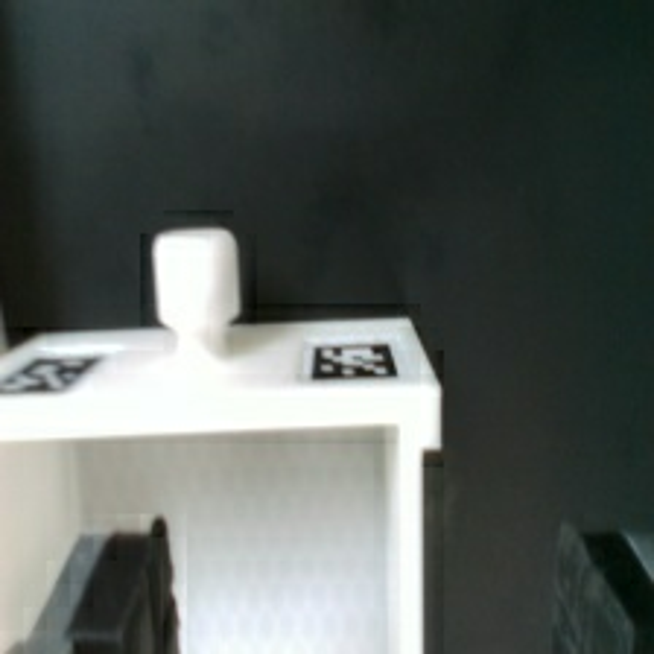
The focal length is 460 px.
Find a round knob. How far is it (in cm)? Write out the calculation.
Location: (197, 270)
Edge pixels: (156, 295), (237, 289)
Apparent span = √((237 - 156)² + (295 - 289)²) = 81 px
Actual span ≈ 1.9 cm
Depth = focal length × actual span / apparent span = 460 × 1.9 / 81 = 10.8 cm
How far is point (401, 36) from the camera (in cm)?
12.9
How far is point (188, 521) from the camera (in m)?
0.15
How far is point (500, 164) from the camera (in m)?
0.14
